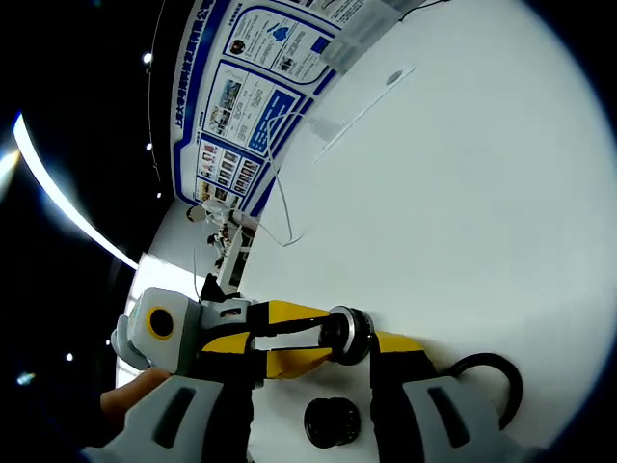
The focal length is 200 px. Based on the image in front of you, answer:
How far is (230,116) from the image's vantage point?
2.06 m

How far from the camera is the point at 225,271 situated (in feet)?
6.30

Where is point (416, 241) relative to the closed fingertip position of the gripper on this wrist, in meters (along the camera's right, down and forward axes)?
(0.067, -0.060, 0.000)

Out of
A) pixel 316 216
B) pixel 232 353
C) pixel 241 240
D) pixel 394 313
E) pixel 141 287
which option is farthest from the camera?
pixel 141 287

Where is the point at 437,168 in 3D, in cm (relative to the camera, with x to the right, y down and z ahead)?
(9.5, -5.3, 12.7)

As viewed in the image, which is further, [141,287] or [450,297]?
[141,287]

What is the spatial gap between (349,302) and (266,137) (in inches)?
104.40

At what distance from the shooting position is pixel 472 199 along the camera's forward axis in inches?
3.67

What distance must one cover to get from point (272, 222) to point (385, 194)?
43.7 cm

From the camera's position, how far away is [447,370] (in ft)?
0.22

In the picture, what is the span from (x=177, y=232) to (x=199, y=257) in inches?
29.41

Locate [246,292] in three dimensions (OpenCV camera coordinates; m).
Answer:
(-0.186, 0.152, 0.540)

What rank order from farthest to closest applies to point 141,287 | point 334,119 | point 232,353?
point 141,287 > point 334,119 > point 232,353

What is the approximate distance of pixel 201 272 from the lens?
3.92 metres

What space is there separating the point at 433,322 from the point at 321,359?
74 millimetres

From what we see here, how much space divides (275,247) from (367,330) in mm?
346

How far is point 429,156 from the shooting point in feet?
0.45

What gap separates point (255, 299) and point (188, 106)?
2.79 meters

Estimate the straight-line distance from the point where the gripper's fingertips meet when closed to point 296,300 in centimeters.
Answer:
12.8

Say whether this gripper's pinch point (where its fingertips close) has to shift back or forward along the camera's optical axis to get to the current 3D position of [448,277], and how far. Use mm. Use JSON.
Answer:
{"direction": "back", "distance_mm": 31}

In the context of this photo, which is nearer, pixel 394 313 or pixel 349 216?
pixel 394 313

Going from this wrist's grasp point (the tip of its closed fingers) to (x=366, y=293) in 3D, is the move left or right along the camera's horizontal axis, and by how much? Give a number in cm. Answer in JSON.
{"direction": "right", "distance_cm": 3.8}

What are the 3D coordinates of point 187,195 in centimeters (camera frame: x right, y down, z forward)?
(-269.5, -93.6, 375.2)

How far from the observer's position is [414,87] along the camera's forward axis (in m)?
0.19

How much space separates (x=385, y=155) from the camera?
19.9 cm

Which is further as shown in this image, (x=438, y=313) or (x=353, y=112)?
(x=353, y=112)

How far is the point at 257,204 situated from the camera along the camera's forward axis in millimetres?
3711
